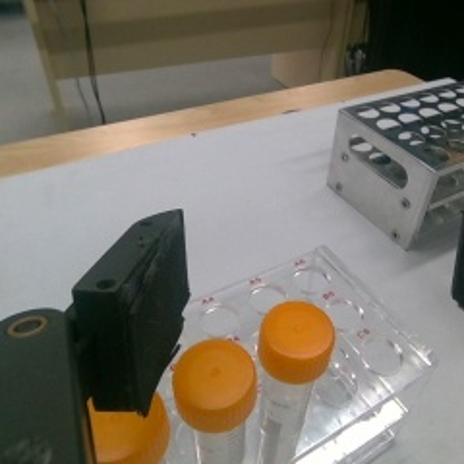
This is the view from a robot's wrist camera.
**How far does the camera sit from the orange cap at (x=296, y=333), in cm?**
11.3cm.

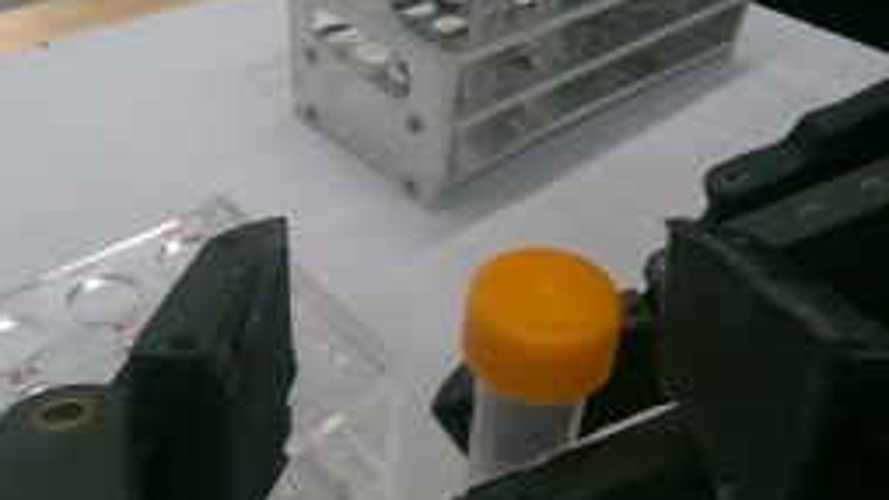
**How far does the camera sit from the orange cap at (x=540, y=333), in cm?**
9.8cm.

